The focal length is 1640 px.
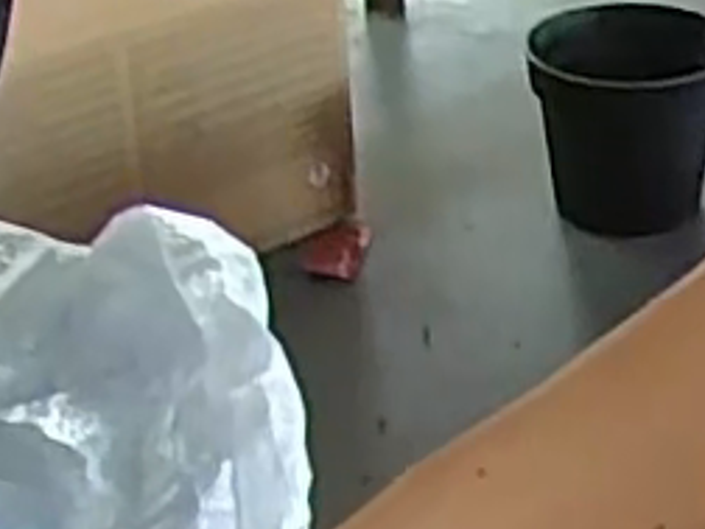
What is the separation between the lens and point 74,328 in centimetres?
87.0

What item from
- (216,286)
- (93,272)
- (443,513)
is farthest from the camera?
(93,272)

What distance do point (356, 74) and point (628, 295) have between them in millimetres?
647

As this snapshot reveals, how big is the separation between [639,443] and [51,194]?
1164 millimetres

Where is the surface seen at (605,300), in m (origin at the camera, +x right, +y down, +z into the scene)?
(0.230, 0.034, 1.482)

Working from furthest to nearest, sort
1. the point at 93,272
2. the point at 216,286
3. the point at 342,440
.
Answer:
the point at 342,440 → the point at 93,272 → the point at 216,286

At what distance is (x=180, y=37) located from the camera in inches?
57.70

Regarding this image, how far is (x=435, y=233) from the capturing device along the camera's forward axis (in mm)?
1620

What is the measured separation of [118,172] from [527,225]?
0.412 meters

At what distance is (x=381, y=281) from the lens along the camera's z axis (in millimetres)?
1544

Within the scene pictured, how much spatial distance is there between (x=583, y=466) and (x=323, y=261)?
4.031 ft

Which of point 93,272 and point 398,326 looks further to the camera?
point 398,326

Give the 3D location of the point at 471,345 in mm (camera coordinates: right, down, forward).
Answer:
(104, 71, 1434)

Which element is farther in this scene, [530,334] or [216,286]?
[530,334]

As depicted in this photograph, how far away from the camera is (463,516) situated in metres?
0.340

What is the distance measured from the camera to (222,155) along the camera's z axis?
153.2 cm

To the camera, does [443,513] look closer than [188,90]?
Yes

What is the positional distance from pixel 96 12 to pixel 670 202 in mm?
567

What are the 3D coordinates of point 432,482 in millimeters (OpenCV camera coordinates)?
(17, 45, 342)

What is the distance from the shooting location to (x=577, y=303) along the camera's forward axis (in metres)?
1.473

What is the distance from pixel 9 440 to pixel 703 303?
46.0 cm

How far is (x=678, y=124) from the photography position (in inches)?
60.46

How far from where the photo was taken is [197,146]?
1.511 metres
